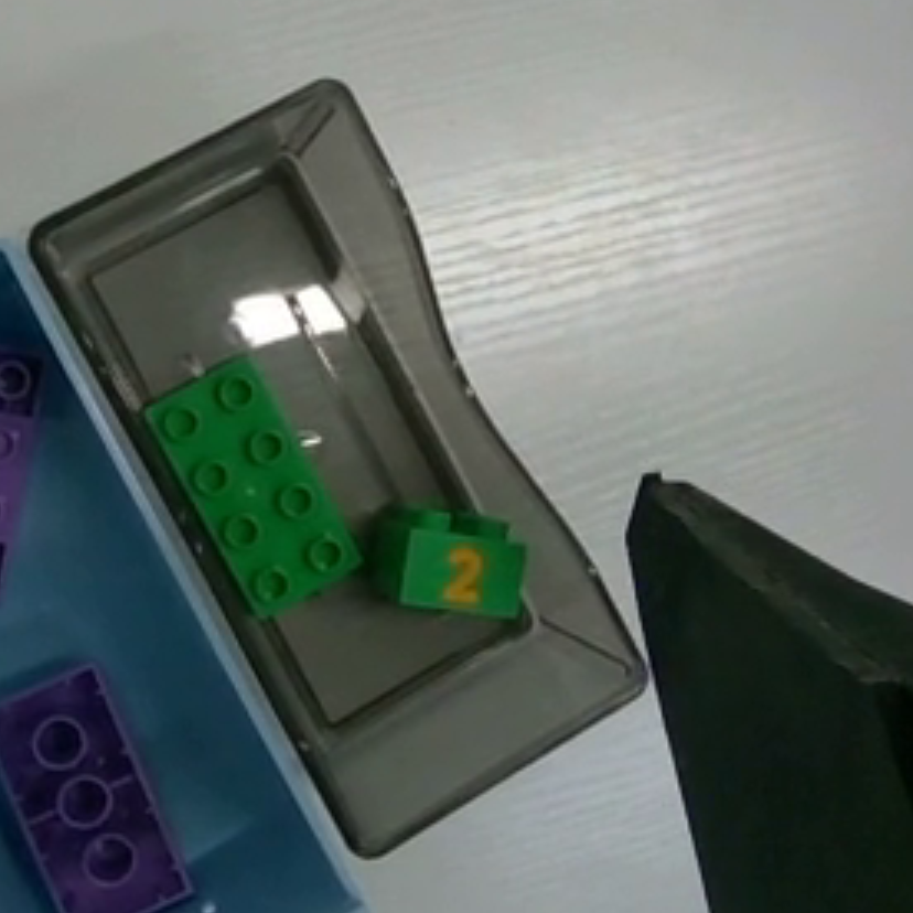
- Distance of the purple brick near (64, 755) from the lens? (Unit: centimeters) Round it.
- 31 centimeters.
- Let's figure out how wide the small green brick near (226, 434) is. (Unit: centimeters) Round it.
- 3 centimeters.
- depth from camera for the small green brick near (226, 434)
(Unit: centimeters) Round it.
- 34 centimeters.
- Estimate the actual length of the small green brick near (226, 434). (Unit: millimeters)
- 63 millimeters.
